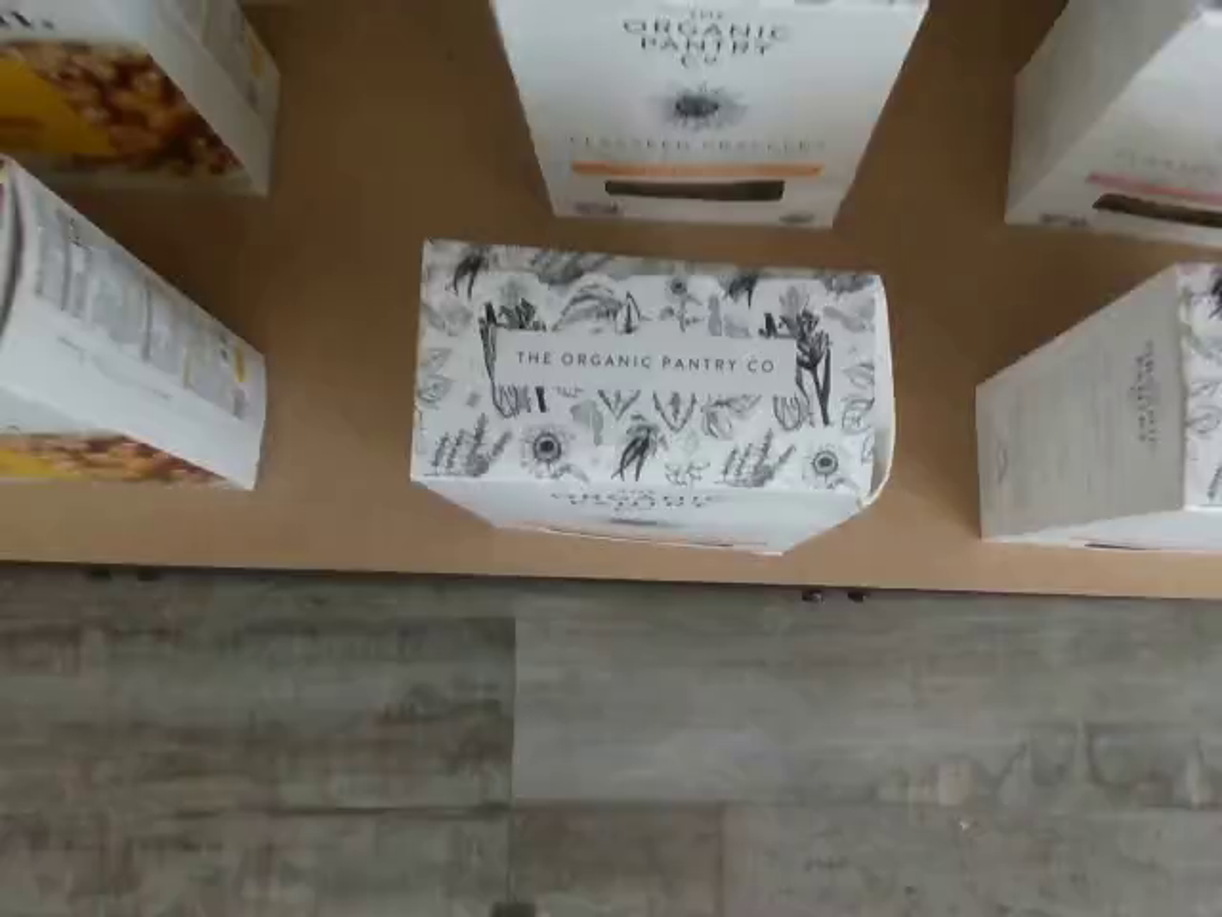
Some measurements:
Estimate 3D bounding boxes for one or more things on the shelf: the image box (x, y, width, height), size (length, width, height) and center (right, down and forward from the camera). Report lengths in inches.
- white patterned cracker box: [412, 241, 483, 313], [4.8, 2.5, 7.6], [0.5, -0.2, 15.1] in

